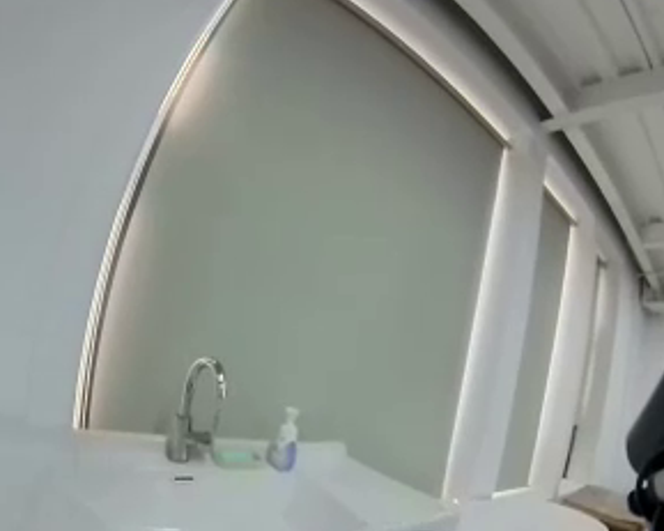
<question>Estimate, in the real 3D scene, the distance from point (334,325) to point (485,118). Use meters. Digits only.</question>
<answer>1.43</answer>
<question>How much farther off is point (334,325) than point (210,249), in meters? Digits only.</question>
<answer>0.17</answer>
<question>How much farther than point (122,408) is point (492,283) from the camera, in meters? Digits only.</question>
<answer>0.83</answer>
